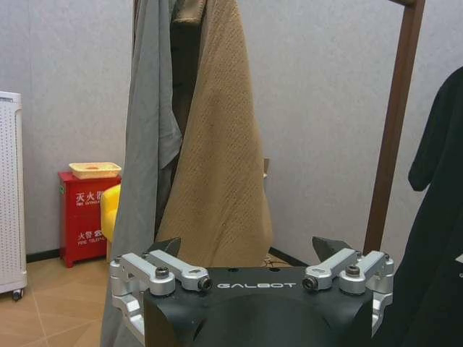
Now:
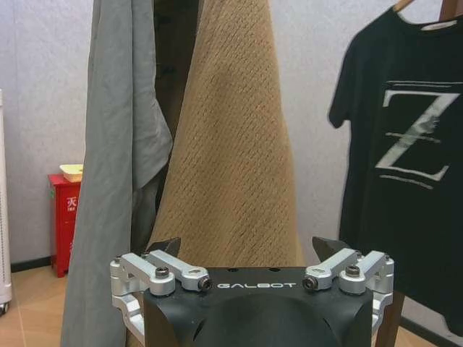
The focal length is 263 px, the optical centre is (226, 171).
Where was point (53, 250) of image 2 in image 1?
[62, 243]
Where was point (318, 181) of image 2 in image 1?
[309, 178]
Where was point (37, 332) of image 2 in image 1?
[50, 315]
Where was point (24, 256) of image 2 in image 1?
[36, 247]
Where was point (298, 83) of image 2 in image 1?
[290, 87]
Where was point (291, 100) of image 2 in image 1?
[284, 102]
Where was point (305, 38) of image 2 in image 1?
[297, 45]
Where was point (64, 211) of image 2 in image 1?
[72, 206]
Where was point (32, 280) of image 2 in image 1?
[43, 270]
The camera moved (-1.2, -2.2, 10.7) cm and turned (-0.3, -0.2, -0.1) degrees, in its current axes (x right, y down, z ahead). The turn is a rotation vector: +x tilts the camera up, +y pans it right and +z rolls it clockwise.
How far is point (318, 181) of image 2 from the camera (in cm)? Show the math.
In image 1: (309, 178)
Lens distortion: small
With the camera's turn undone = (309, 178) rotated by (0.3, 0.2, 0.1) degrees = (310, 177)
Disparity in x = 310 − 318 = -8 px, too small to triangulate
Depth by eye ≈ 156.7 cm
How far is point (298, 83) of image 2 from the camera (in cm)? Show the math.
In image 1: (290, 87)
Lens distortion: small
With the camera's turn undone = (290, 87) rotated by (0.3, 0.2, 0.1) degrees = (291, 86)
Disparity in x = 291 − 298 = -7 px, too small to triangulate
Depth by eye ≈ 159.0 cm
